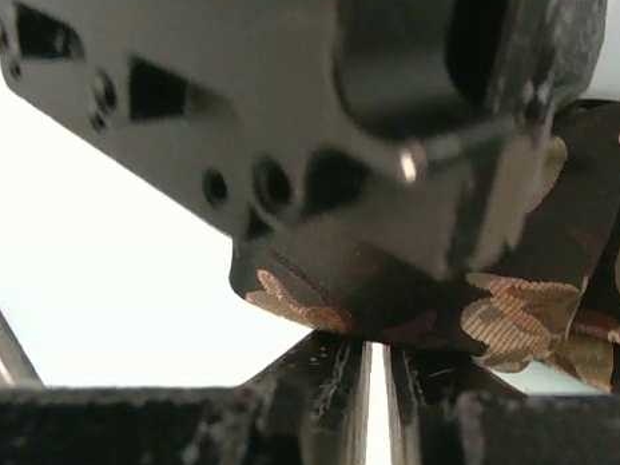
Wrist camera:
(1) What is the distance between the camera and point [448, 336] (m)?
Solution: 0.099 metres, roughly.
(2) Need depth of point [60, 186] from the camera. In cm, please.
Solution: Roughly 23.1 centimetres.
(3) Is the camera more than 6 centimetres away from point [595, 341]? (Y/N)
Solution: Y
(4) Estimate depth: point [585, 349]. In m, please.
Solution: Estimated at 0.116 metres.
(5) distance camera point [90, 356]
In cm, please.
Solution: I'd estimate 23.0 centimetres.
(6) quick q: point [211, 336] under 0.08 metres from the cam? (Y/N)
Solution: N
